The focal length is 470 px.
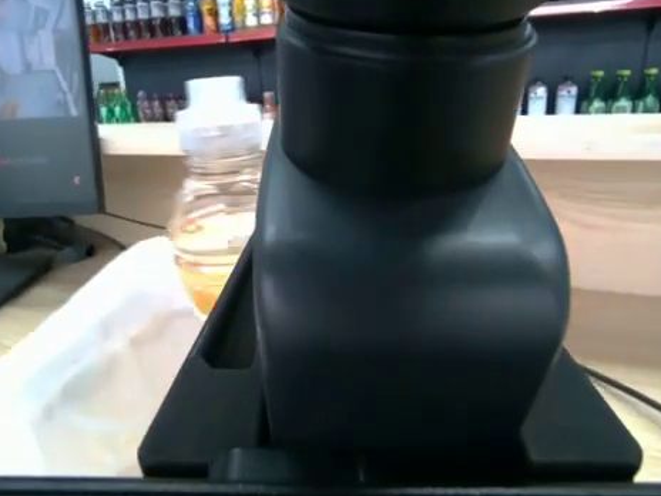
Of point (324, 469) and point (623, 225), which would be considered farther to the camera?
point (623, 225)

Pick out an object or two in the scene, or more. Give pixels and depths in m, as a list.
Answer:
- black pump bottle (405,261): 0.055 m

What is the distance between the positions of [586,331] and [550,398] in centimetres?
39.8

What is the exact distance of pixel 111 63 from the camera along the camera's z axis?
2.11 m

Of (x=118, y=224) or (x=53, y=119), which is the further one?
(x=118, y=224)

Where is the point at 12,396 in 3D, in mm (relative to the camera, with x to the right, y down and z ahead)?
(-130, 61, 191)

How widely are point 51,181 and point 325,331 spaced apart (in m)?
0.52

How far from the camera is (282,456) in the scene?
65mm

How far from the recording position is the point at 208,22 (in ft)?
6.01

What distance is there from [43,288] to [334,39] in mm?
618

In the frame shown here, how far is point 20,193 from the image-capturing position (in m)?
0.48

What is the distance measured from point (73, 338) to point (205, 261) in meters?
0.07

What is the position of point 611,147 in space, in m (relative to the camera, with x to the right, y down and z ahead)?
(0.204, -0.073, 0.340)

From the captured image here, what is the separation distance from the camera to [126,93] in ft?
7.16

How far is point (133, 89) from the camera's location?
7.203 feet

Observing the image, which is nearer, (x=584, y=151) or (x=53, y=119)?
(x=584, y=151)

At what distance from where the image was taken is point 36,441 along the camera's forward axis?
0.20 m

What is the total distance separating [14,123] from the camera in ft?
1.55
